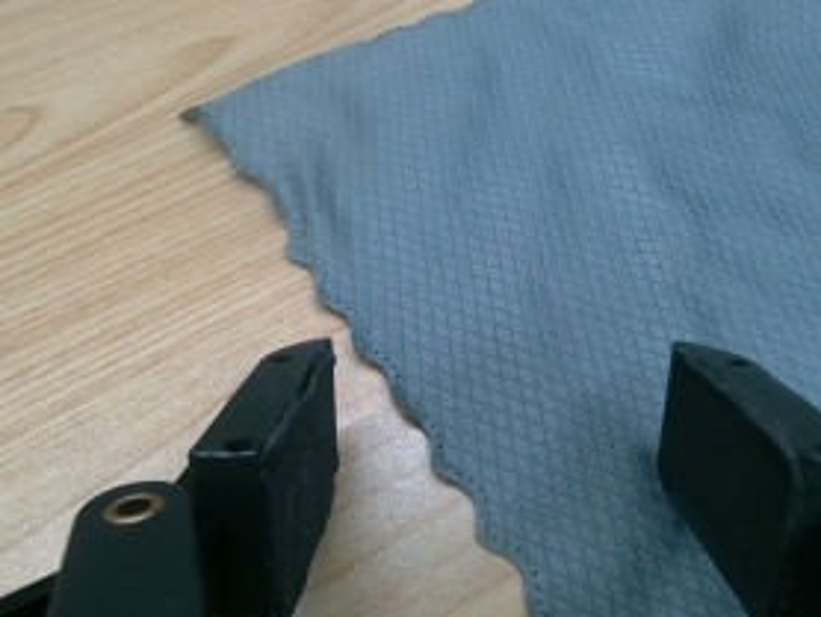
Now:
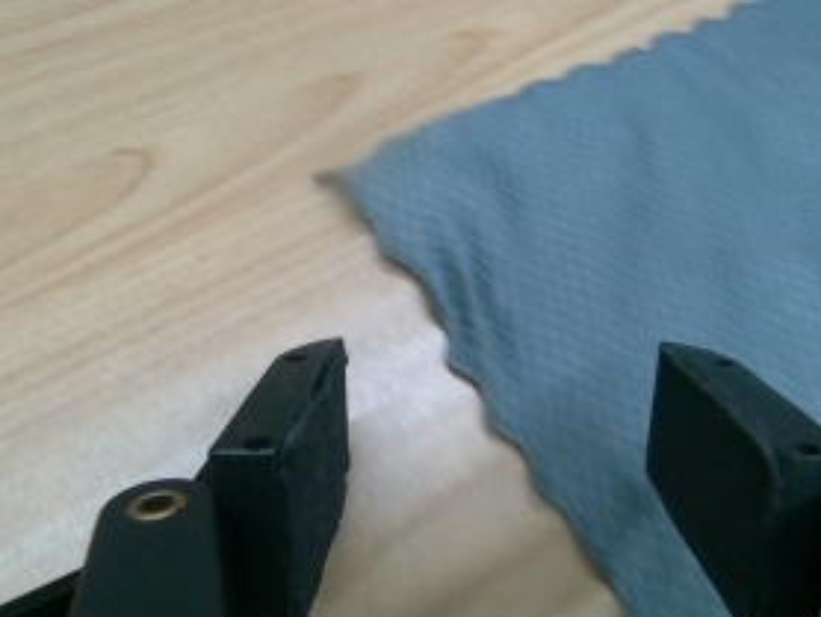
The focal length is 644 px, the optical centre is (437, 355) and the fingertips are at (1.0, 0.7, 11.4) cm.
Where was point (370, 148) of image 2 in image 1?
[233, 87]
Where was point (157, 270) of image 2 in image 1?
[35, 198]
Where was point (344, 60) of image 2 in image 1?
[220, 26]
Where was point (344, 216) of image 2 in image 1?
[205, 147]
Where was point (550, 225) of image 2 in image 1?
[393, 140]
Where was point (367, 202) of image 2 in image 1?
[224, 130]
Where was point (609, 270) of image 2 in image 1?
[444, 171]
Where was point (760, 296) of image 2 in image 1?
[586, 184]
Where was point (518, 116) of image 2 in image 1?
[371, 56]
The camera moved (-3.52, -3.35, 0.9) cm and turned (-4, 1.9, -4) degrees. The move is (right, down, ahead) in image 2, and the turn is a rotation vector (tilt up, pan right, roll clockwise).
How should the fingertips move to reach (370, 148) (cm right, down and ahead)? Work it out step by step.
Match in image 1: (233, 87)
Lens distortion: small
Without the rotation = (233, 87) rotated by (4, -1.9, 4) degrees = (224, 14)
Shift in x = 224 - 370 = -146 px
Pixels from centre = 224 - 437 = -213 px
Depth = (focal length * move right - pixels from centre * move ahead) / shift = (644 * (-3.52) - (-213) * 0.9) / (-146) = (-2266.88 - (-191.7)) / (-146) = -2075.18 / (-146) = 14.2 cm
Right of the camera = (x - centre x) * depth / focal length = (370 - 437) * 14.2 / 644 = -1.5 cm
Down from the camera = (y - centre y) * depth / focal length = (148 - 355) * 14.2 / 644 = -4.6 cm
From the fingertips = (right, down, depth) - fingertips = (-1.5, -4.6, 14.2) - (1.0, 0.7, 11.4) = (-2.5, -5.3, 2.8) cm
Would the fingertips close on that exact spot? no
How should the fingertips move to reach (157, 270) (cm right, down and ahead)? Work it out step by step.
Match in image 1: (35, 198)
Lens distortion: small
Without the rotation = (35, 198) rotated by (4, -1.9, 4) degrees = (10, 116)
Shift in y = 116 - 270 = -154 px
Pixels from centre = 116 - 355 = -239 px
Depth = (focal length * move down - pixels from centre * move ahead) / shift = (644 * (-3.35) - (-239) * 0.9) / (-154) = (-2157.4 - (-215.1)) / (-154) = -1942.3 / (-154) = 12.6 cm
Right of the camera = (x - centre x) * depth / focal length = (157 - 437) * 12.6 / 644 = -5.5 cm
Down from the camera = (y - centre y) * depth / focal length = (270 - 355) * 12.6 / 644 = -1.7 cm
From the fingertips = (right, down, depth) - fingertips = (-5.5, -1.7, 12.6) - (1.0, 0.7, 11.4) = (-6.5, -2.4, 1.2) cm
Would the fingertips close on that exact spot? no
